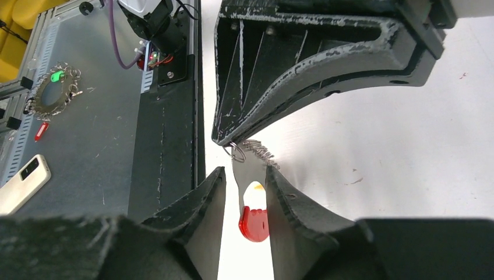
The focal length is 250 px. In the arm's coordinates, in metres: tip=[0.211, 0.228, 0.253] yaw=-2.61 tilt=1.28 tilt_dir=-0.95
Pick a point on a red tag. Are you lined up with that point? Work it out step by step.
Red tag: pixel (253, 223)
Going straight down, the gripper lands at: (297, 213)
Gap right in the picture ~ -0.013 m
Gap up in the picture ~ -0.025 m
Picture right, in the arm's axes = (cos(yaw), sin(yaw)) = (cos(-2.61), sin(-2.61)) = (-0.862, -0.507)
Picture up, in the arm's axes = (-sin(yaw), cos(yaw)) = (0.507, -0.862)
Move = gap right * picture right + gap up * picture up = -0.013 * (-0.862, -0.507) + (-0.025) * (0.507, -0.862) = (-0.001, 0.028) m
New position = tip + move = (0.211, 0.228) + (-0.001, 0.028) = (0.210, 0.256) m
Distance to move = sqrt((-0.001)**2 + 0.028**2) = 0.028 m
Lined up (within 0.02 m)? 0.028 >= 0.02, so no
